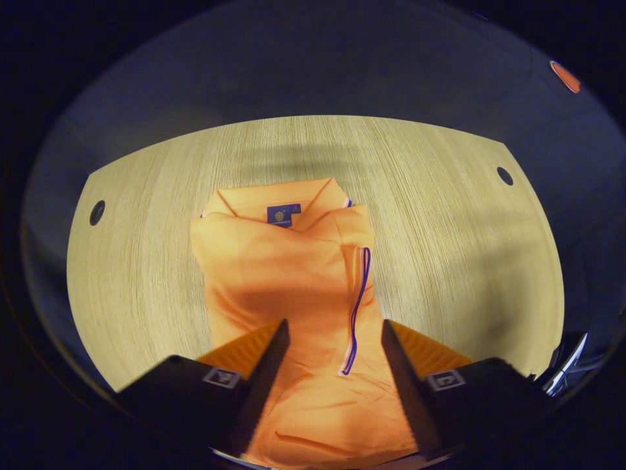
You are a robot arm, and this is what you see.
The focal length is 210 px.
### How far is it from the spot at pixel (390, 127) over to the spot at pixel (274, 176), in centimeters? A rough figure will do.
~24 cm.

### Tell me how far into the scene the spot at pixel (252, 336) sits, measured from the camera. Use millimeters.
~121 mm.

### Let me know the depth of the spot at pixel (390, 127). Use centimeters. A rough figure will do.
~33 cm.

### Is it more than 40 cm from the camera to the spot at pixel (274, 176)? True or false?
False.

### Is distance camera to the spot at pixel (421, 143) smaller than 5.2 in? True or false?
False.

